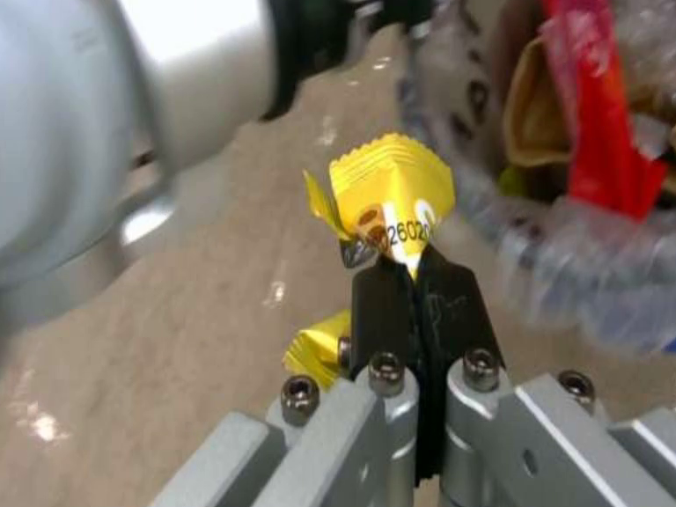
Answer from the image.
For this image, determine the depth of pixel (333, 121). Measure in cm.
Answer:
76.6
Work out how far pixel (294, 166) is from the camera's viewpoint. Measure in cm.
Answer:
78.8
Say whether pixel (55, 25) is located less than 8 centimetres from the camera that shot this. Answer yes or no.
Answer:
No.
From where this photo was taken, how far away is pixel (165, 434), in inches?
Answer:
28.6
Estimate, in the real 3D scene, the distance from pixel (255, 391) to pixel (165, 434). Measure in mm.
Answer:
167
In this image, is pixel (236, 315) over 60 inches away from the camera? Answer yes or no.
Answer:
No.
